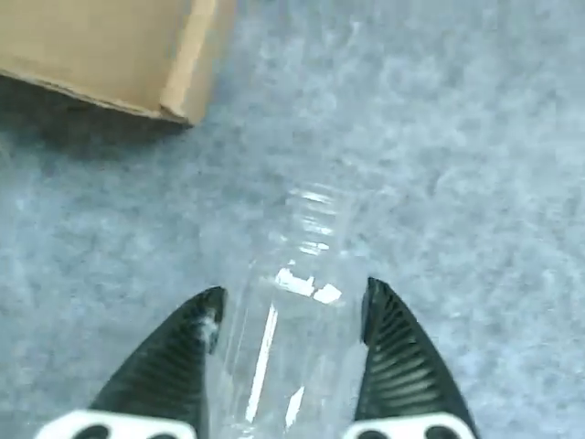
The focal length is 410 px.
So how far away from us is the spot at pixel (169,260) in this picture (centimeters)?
Roughly 15.5 cm.
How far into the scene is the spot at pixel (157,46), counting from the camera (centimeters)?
Estimated at 14.4 cm.
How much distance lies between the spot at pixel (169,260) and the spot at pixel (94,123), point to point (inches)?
Close to 2.2 in.
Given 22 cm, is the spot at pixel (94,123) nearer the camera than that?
yes
